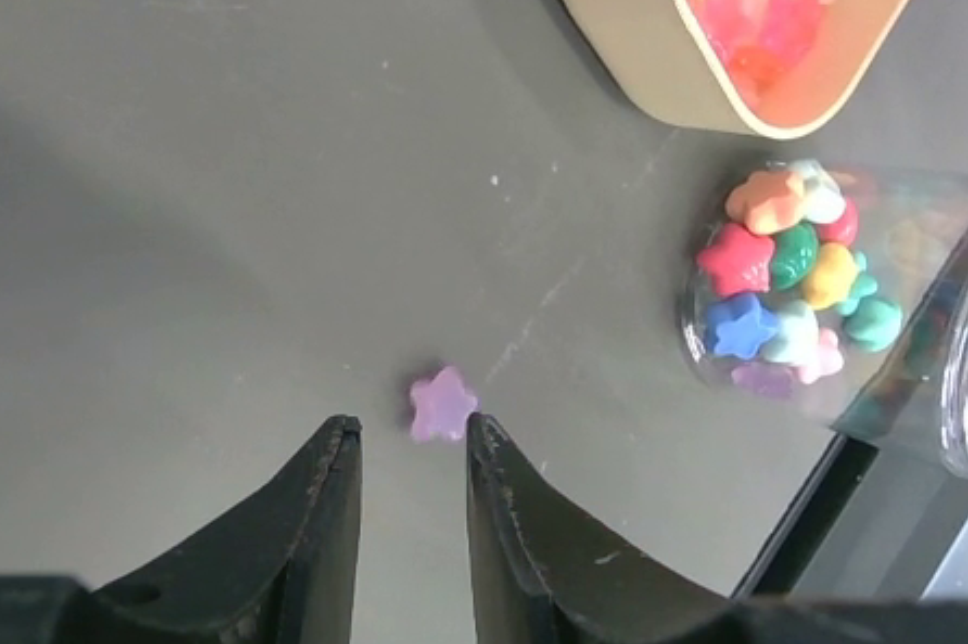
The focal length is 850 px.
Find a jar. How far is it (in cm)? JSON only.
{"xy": [919, 322], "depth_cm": 22.7}
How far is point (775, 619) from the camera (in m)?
0.033
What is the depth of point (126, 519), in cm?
19.1
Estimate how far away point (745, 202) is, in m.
0.271
